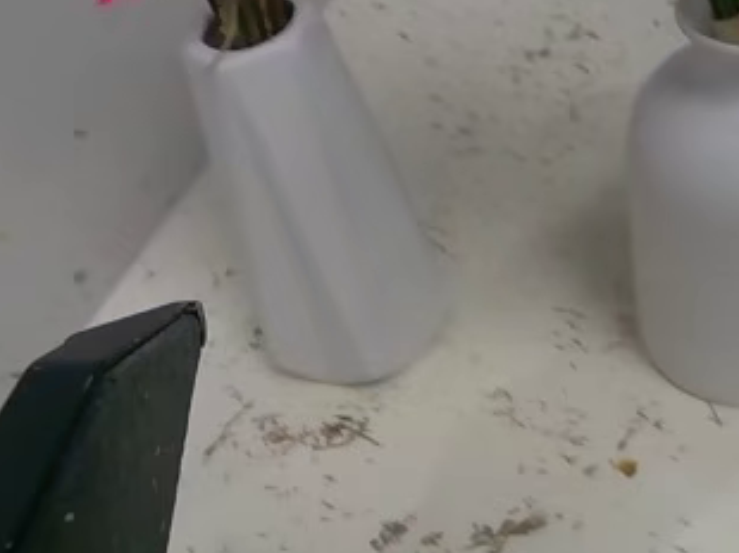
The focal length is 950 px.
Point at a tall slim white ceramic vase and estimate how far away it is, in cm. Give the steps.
Pixel: (339, 263)
Opposite edges: (233, 227), (396, 173)
Apparent size = √((396 − 233)² + (227 − 173)²) = 172 px
Physical size ≈ 5.7 cm
Depth = focal length × physical size / apparent size = 950 × 5.7 / 172 = 31.5 cm
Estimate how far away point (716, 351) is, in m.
0.300
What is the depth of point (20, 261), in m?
0.453
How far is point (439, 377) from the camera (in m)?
0.356
